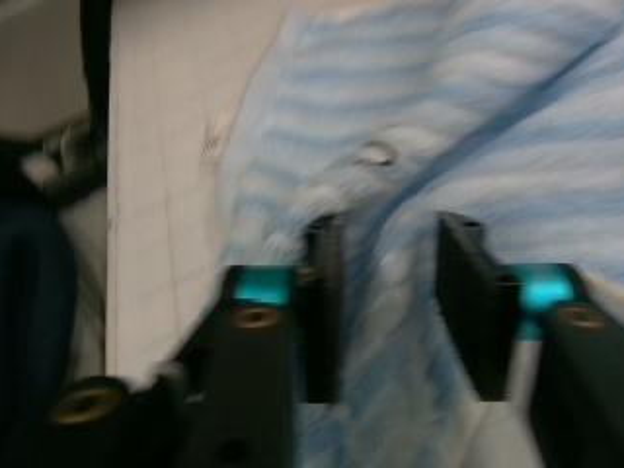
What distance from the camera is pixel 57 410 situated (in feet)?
0.184

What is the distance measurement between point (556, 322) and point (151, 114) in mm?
228

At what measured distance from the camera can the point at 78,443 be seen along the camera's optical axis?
0.169 feet

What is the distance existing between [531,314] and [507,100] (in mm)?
118

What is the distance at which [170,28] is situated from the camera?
11.18 inches

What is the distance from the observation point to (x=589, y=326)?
6.4 cm

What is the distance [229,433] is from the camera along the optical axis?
0.165 ft

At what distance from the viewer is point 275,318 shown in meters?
0.072

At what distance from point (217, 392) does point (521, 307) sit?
0.178 ft

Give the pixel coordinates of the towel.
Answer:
[558,147]

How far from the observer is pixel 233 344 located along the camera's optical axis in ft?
0.218

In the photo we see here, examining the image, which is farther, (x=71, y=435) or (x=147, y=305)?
(x=147, y=305)

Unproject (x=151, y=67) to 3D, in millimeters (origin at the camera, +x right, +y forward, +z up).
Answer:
(-97, 265, 101)

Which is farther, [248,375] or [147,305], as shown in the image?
[147,305]

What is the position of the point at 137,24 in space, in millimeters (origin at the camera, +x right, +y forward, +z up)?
(-122, 307, 147)

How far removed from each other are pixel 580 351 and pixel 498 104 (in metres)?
0.130

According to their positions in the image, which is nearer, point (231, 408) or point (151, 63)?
point (231, 408)

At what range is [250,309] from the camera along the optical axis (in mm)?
75
